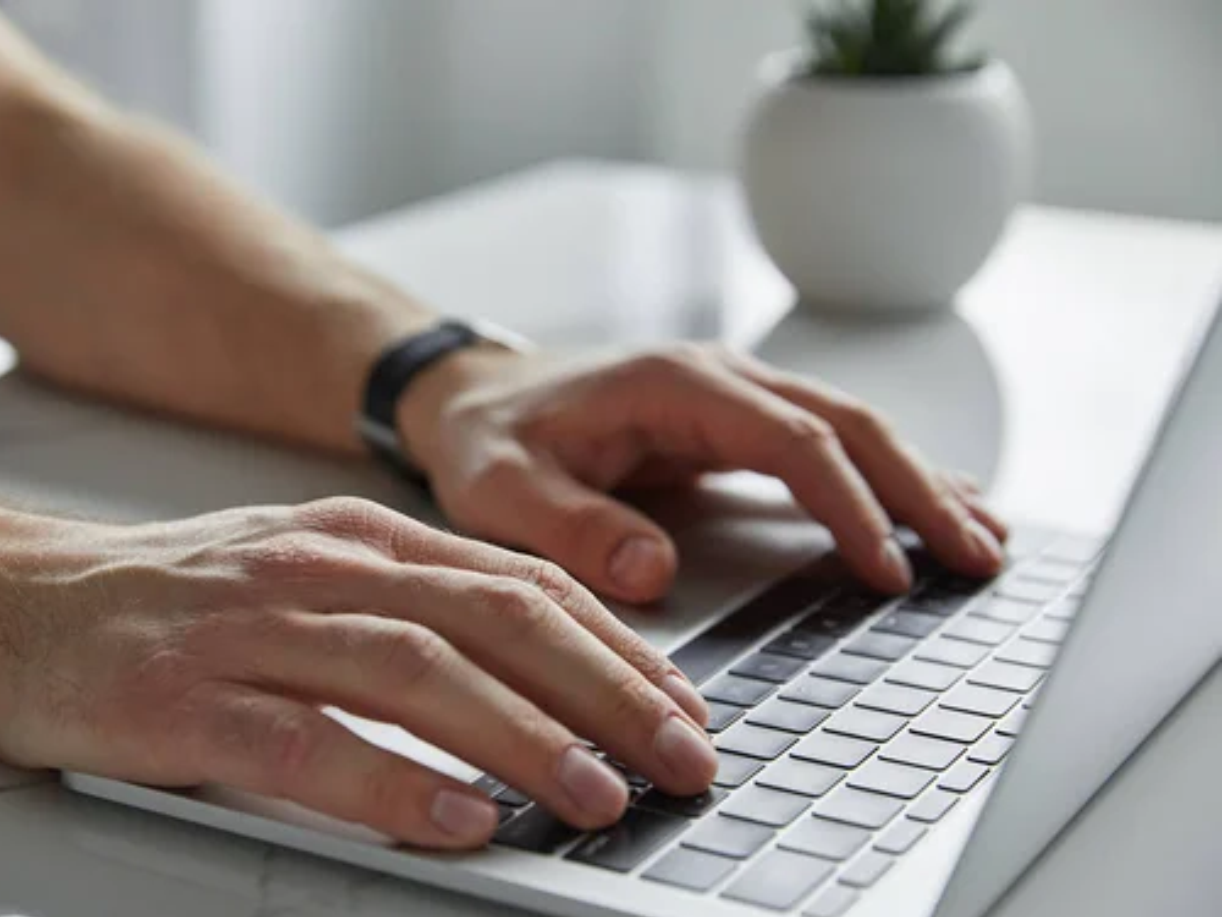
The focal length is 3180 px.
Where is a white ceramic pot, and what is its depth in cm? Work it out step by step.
Location: (883, 182)
Opposite edges: (749, 201), (1030, 160)
Span in the image = sqrt((1030 - 749)^2 + (201 - 160)^2) = 284 px
Actual span: about 10.4 cm
Distance from the camera = focal length * actual span / span in the image = 3180 * 10.4 / 284 = 116.5 cm
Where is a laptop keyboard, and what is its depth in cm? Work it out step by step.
Location: (834, 732)
Opposite edges: (521, 849), (1098, 556)
Span in the image = sqrt((1098 - 521)^2 + (849 - 556)^2) = 647 px
Actual span: about 16.0 cm
Distance from the camera = focal length * actual span / span in the image = 3180 * 16.0 / 647 = 78.6 cm
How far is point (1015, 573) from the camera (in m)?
0.910
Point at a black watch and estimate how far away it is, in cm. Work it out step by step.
Location: (404, 375)
Opposite edges: (362, 438), (472, 321)
Span in the image = sqrt((472 - 362)^2 + (438 - 321)^2) = 161 px
Actual span: about 5.1 cm
Distance from the camera = focal length * actual span / span in the image = 3180 * 5.1 / 161 = 100.7 cm
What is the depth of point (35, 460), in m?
1.007
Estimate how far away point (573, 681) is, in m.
0.751
